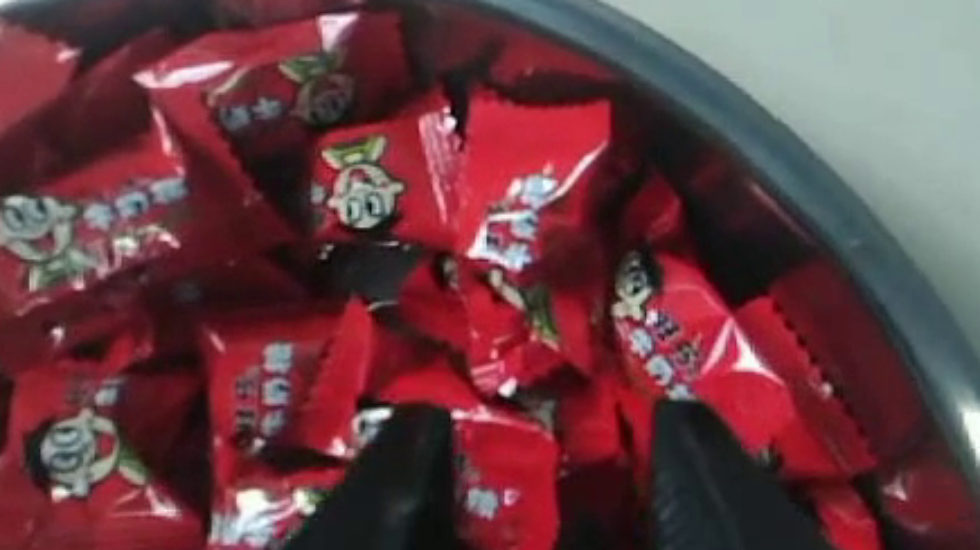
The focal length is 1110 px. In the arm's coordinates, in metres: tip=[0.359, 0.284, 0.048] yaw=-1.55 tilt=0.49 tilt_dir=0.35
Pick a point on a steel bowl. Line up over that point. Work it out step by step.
Steel bowl: at (764, 192)
Going straight down, the gripper lands at: (598, 431)
Gap right in the picture ≈ 0.024 m
Gap up in the picture ≈ 0.035 m
Picture right, in the arm's axes = (cos(yaw), sin(yaw)) = (cos(-1.55), sin(-1.55)) = (0.021, -1.000)
Picture up, in the arm's axes = (-sin(yaw), cos(yaw)) = (1.000, 0.021)
Move = gap right * picture right + gap up * picture up = 0.024 * (0.021, -1.000) + 0.035 * (1.000, 0.021) = (0.036, -0.023) m
New position = tip + move = (0.359, 0.284) + (0.036, -0.023) = (0.395, 0.261) m
Length of the move = sqrt(0.036^2 + (-0.023)^2) = 0.043 m
Lined up before the move (within 0.02 m)? 0.043 >= 0.02, so no
